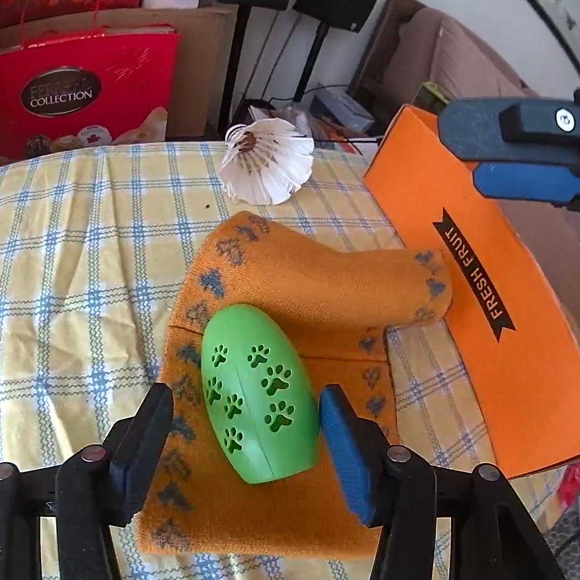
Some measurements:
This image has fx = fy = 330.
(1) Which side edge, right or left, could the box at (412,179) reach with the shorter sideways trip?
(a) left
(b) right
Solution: b
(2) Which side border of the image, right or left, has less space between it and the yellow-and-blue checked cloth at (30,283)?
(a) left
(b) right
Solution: a
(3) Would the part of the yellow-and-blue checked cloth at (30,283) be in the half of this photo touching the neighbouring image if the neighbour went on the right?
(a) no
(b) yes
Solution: a
